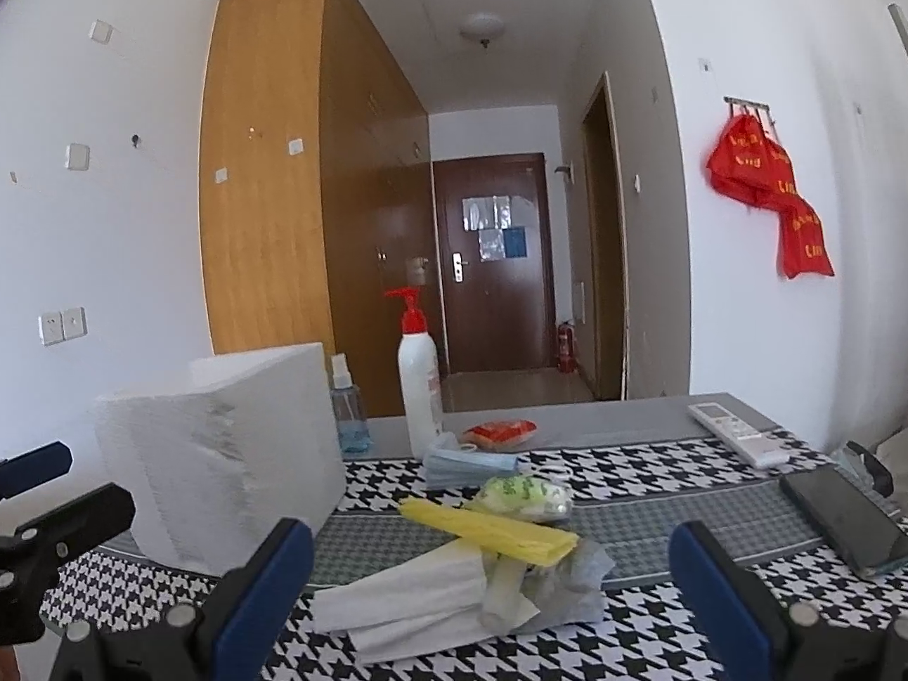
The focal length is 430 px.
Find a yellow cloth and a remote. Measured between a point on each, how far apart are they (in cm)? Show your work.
Yellow cloth: at (530, 543), depth: about 26.0 cm
Remote: at (753, 445), depth: about 41.1 cm
Difference across the image: about 26.8 cm
Depth difference = 41.1 - 26.0 = 15.1 cm
Distance = sqrt(difference across the image^2 + depth difference^2) = sqrt(26.8^2 + 15.1^2) = 30.8 cm
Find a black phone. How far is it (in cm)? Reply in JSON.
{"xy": [842, 528], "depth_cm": 25.3}
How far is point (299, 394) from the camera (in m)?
0.341
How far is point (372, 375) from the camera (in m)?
1.918
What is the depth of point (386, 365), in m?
2.168
